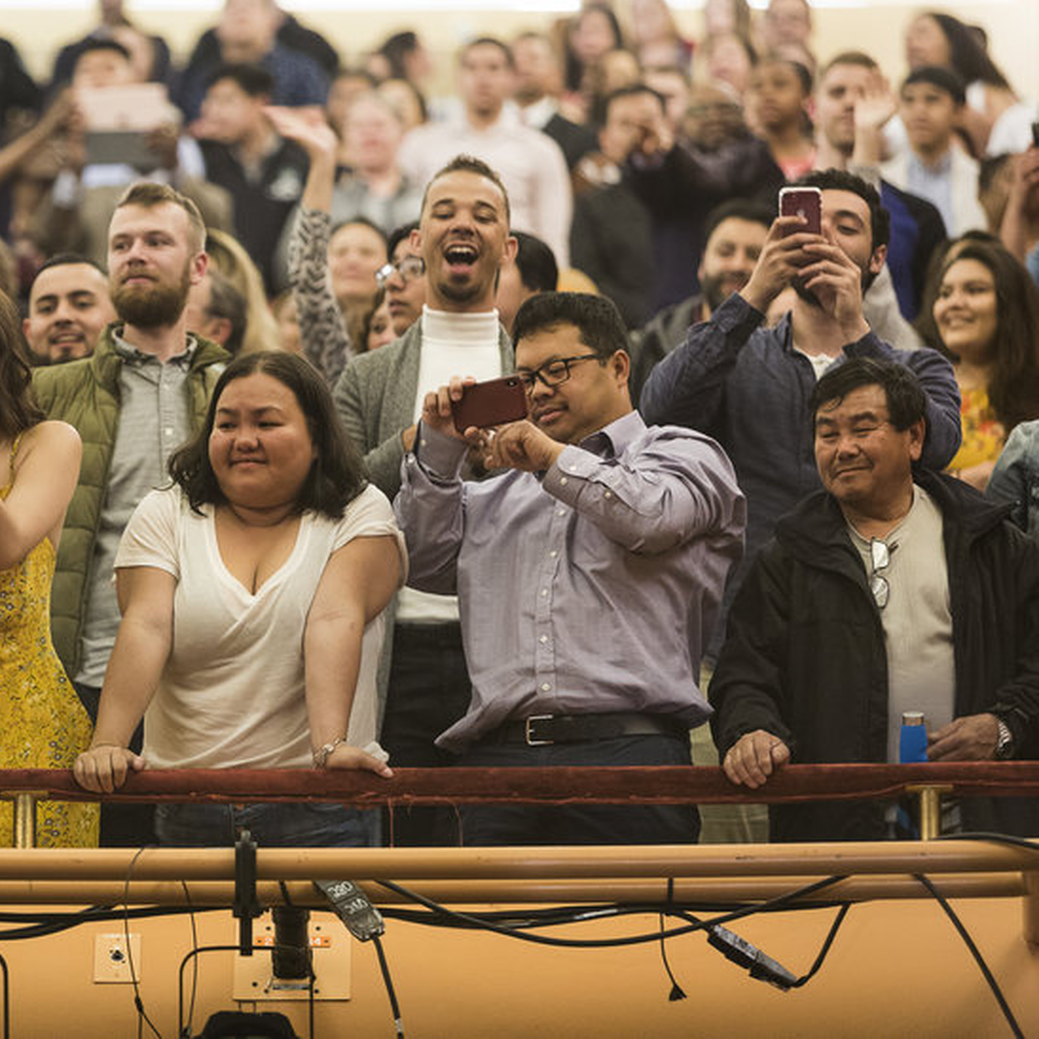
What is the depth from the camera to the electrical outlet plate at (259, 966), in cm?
686.7
